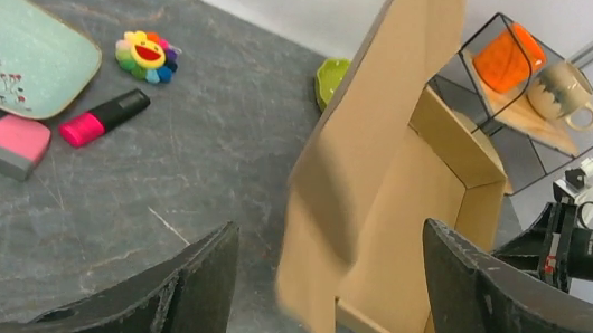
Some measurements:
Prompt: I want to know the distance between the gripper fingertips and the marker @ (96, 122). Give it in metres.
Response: 0.384

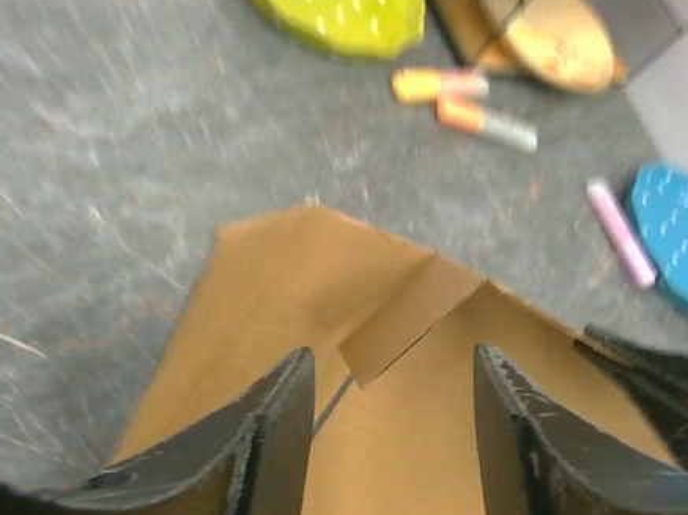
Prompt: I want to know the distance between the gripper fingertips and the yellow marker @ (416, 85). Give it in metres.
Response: 0.439

